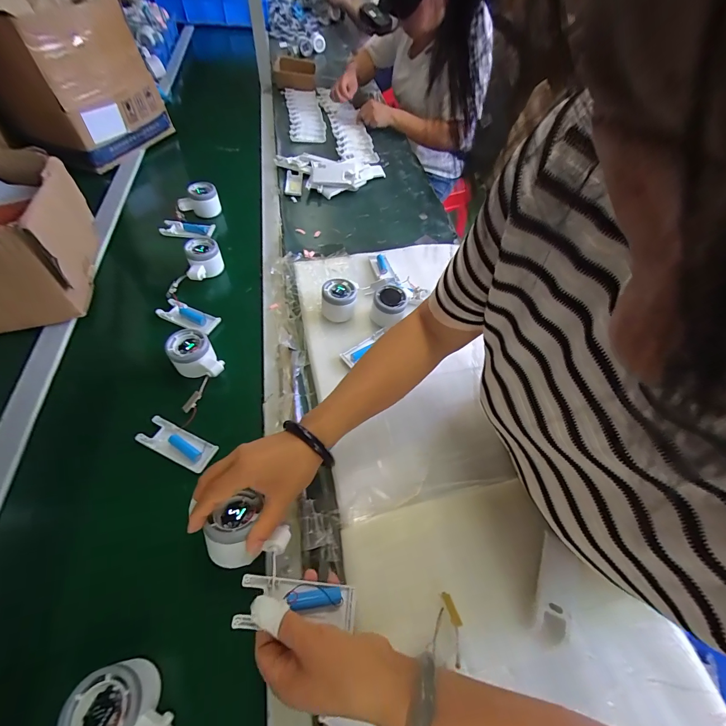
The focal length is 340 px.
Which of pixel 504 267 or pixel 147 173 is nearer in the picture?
pixel 504 267

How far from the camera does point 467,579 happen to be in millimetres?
398

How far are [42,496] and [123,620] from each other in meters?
0.19

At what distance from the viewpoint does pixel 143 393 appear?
1.703 feet

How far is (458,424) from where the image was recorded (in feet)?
1.66

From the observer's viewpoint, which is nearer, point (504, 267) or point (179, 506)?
point (504, 267)

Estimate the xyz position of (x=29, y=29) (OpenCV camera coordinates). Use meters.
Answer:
(-0.640, -0.640, 0.650)

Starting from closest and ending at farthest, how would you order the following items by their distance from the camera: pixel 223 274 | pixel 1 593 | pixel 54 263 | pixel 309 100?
pixel 1 593 → pixel 54 263 → pixel 223 274 → pixel 309 100

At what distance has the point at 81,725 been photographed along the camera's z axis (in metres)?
0.28

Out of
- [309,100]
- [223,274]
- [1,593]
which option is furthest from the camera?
[309,100]

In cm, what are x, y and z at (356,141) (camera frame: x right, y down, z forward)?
(-2.1, -65.5, 100.1)

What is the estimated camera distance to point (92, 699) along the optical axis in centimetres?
28.4

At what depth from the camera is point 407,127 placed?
1.08 m

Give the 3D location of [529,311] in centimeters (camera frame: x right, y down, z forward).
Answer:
(12.9, -4.0, 26.3)

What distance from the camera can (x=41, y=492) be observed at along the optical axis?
43.2 cm

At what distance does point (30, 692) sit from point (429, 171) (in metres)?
1.52

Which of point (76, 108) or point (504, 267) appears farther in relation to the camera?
point (76, 108)

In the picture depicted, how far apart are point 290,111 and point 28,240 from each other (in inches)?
36.45

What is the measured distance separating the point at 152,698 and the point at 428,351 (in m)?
0.43

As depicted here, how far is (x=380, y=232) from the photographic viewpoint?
784mm

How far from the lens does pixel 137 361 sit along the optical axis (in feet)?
1.82

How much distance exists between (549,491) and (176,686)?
458 mm

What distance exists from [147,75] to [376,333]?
1.00 meters
